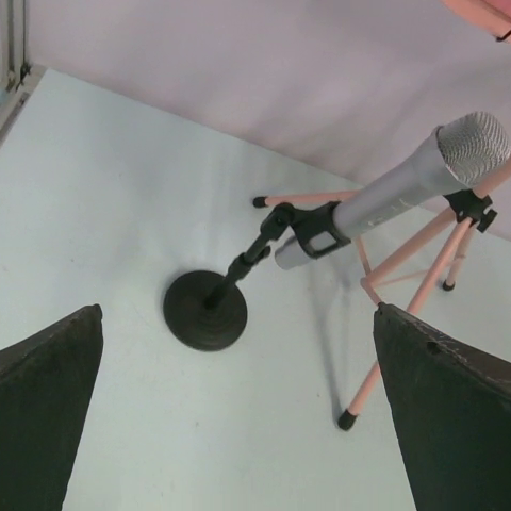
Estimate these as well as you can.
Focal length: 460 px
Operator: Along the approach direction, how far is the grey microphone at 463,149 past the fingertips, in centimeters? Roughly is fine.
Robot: 17 cm.
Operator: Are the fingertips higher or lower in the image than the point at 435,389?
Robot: The fingertips are higher in the image.
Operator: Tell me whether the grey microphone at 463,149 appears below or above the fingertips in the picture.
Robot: The grey microphone at 463,149 appears above the fingertips in the picture.
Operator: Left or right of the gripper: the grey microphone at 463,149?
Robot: Easy: right.
